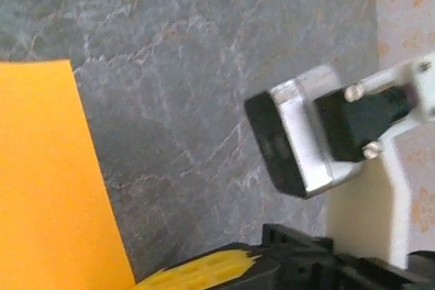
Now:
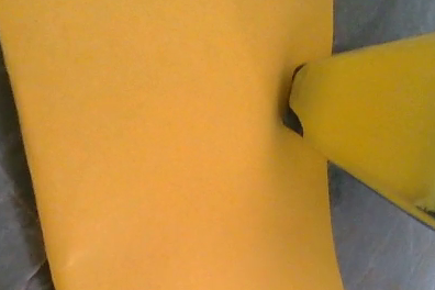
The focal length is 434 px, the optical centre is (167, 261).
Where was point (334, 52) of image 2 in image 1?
[144, 277]
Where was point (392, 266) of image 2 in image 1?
out of view
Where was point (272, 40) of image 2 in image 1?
out of view
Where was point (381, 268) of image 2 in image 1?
out of view
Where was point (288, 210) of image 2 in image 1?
out of view
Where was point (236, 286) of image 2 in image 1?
out of view
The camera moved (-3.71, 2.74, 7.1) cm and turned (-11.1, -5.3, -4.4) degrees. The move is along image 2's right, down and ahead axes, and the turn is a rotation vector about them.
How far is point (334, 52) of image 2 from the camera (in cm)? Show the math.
In image 1: (144, 277)
Lens distortion: small
Corrected for the turn = (144, 277) rotated by (11.1, 5.3, 4.4) degrees = (186, 192)
Shift in x = 186 - 334 = -148 px
Pixels from centre = 186 - 167 = 19 px
Depth = (focal length * move right - pixels from centre * move ahead) / shift = (434 * (-3.71) - 19 * 7.1) / (-148) = (-1610.14 - 134.9) / (-148) = -1745.04 / (-148) = 11.8 cm
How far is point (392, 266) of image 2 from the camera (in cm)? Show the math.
In image 1: out of view, so can't triangulate
Estimated depth ≈ 19.6 cm
